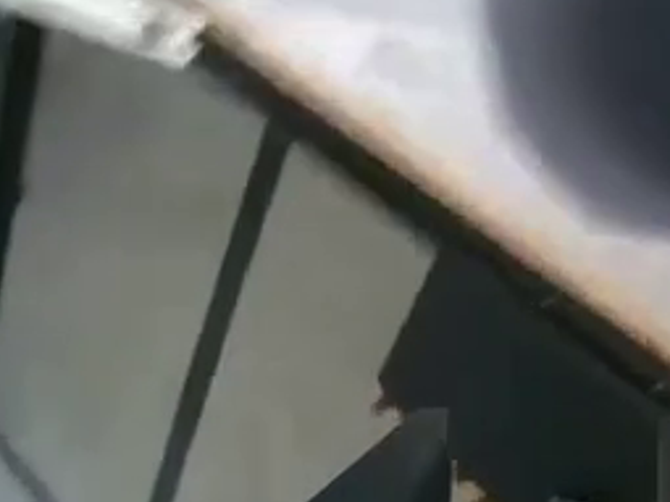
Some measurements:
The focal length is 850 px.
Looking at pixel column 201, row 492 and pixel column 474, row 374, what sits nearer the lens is pixel column 474, row 374.
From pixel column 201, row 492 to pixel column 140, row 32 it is 48.6 in.
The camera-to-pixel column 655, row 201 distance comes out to 6.1 in.
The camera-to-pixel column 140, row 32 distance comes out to 15.4 in.
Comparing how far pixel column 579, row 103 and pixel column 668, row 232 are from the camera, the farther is pixel column 579, row 103.
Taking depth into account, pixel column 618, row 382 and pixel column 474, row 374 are 2.2 in apart.
